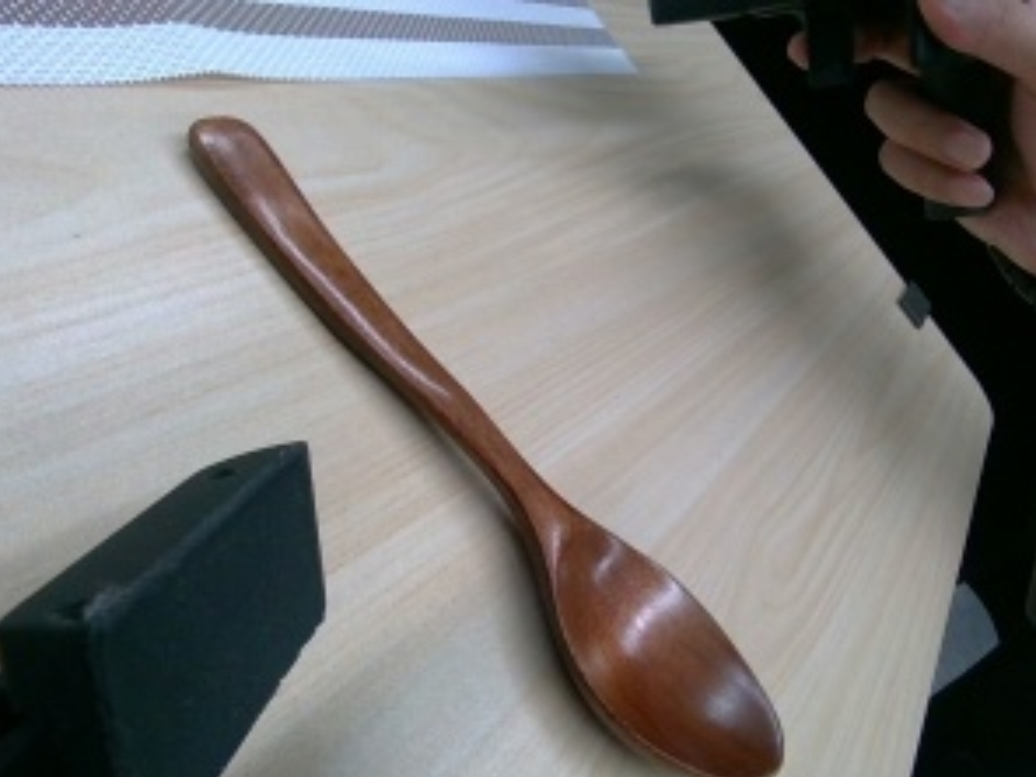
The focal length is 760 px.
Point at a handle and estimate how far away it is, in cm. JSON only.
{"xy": [239, 166], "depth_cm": 16.2}
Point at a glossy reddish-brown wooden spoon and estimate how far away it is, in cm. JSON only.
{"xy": [666, 684], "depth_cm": 16.3}
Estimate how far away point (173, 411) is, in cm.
13.3
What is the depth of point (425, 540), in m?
0.153
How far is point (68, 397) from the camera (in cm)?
12.3
